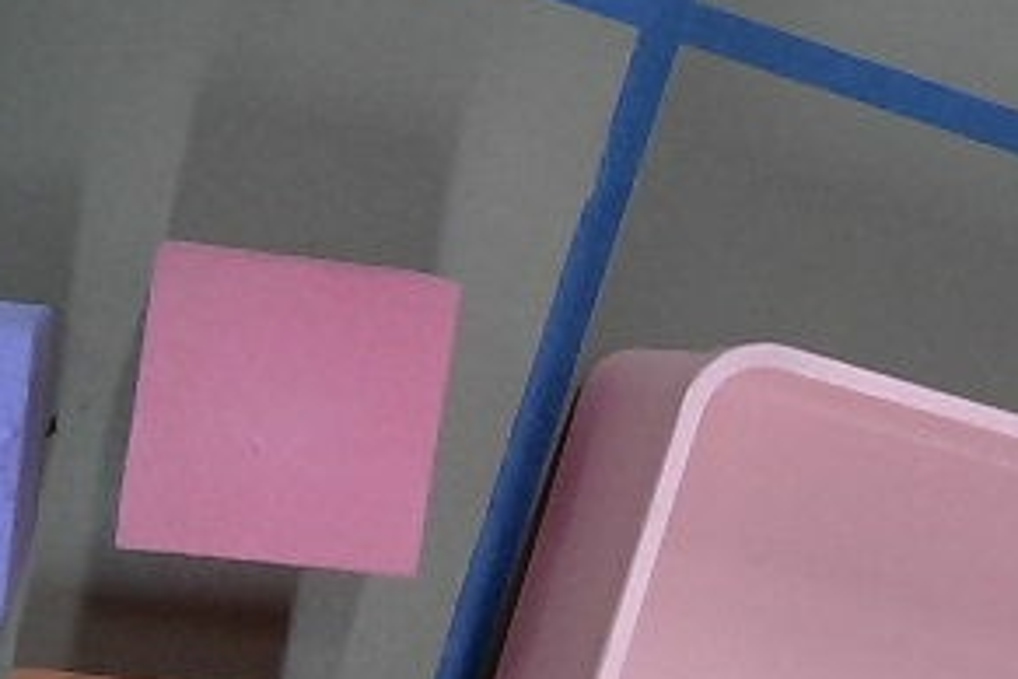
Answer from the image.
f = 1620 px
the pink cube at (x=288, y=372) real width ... 5.9 centimetres
